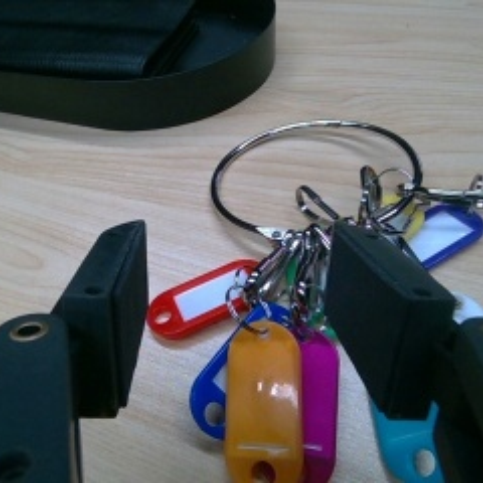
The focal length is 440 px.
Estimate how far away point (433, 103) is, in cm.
23.1
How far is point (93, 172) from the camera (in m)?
0.224
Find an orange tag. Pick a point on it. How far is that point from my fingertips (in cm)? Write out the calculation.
Where the fingertips would meet: at (237, 266), depth ≈ 11.2 cm
Orange tag: at (264, 439), depth ≈ 11.9 cm
Forward = object depth - fingertip depth = 11.9 - 11.2 = 0.7 cm
Right of the fingertips ≈ 0.8 cm
Down from the fingertips ≈ 4.8 cm
Straight-line distance = sqrt(forward^2 + right^2 + down^2) = sqrt(0.7^2 + 0.8^2 + 4.8^2) = 4.9 cm
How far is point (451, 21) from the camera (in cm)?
28.9
